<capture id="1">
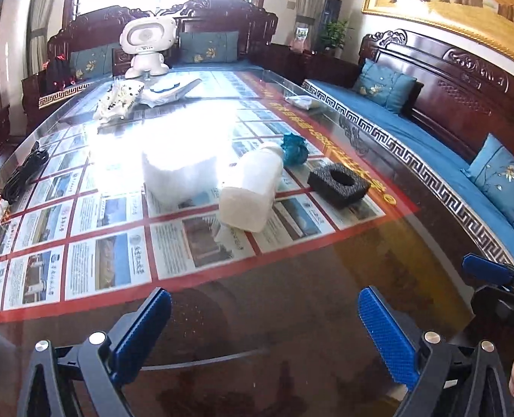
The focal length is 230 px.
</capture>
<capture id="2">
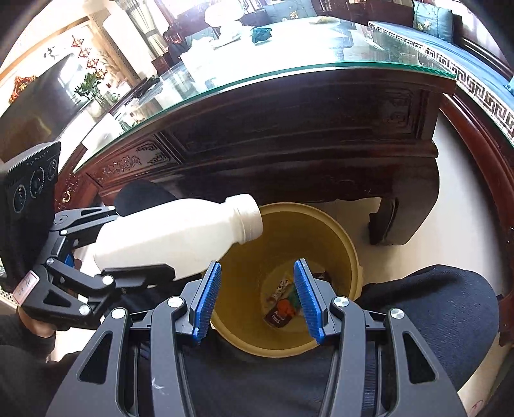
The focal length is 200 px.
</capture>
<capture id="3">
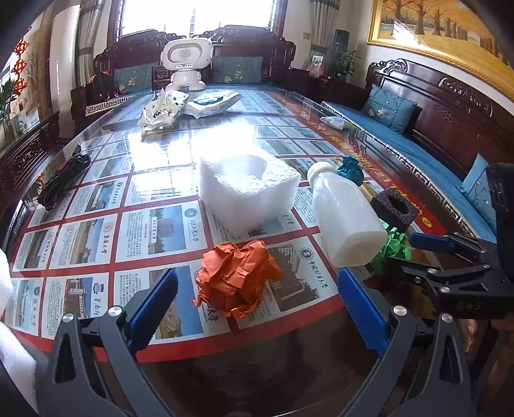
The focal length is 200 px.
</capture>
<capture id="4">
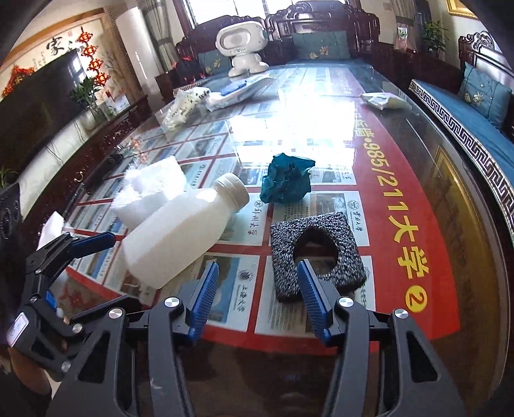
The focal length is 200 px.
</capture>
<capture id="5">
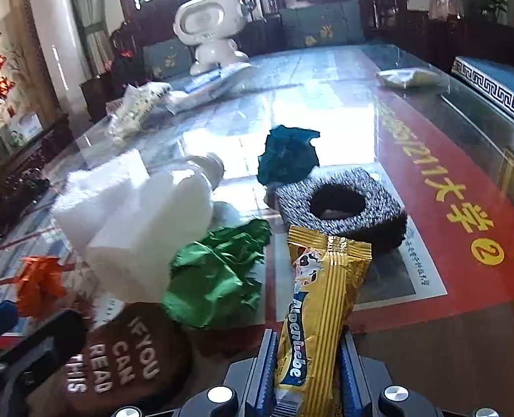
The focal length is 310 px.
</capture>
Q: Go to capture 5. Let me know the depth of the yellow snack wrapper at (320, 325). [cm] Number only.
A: 9.8
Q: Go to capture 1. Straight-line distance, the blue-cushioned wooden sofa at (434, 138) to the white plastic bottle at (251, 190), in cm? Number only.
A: 149.0
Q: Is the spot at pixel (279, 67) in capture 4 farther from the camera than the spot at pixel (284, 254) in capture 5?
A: Yes
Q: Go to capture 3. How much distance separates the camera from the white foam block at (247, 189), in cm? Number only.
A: 17.0
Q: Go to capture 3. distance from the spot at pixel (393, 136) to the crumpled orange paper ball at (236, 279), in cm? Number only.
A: 140.1
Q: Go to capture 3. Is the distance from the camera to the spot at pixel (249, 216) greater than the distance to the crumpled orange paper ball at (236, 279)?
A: Yes
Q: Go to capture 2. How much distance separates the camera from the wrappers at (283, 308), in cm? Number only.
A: 50.5
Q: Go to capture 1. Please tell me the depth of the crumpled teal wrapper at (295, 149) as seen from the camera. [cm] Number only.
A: 33.8
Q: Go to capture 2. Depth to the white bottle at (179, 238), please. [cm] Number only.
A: 12.7
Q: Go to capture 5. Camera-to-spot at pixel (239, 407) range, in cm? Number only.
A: 7.0
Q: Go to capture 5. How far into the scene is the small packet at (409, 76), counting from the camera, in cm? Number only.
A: 44.6
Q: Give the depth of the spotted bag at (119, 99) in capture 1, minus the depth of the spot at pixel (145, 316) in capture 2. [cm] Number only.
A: 36.3
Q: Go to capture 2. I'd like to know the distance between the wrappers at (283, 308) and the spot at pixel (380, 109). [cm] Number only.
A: 51.5
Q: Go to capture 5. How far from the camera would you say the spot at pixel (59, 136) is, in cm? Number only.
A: 171.8
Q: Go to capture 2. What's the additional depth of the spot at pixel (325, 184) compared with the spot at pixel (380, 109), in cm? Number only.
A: 13.6
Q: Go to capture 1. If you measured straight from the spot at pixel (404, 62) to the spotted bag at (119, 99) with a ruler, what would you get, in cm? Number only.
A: 179.2
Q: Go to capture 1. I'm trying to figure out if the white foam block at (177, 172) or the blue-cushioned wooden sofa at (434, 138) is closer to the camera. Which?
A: white foam block
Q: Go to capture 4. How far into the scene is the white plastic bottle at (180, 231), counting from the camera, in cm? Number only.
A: 15.5
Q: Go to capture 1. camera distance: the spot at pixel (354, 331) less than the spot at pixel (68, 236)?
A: Yes
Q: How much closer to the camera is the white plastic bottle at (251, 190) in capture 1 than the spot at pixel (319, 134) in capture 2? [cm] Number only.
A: 5.1
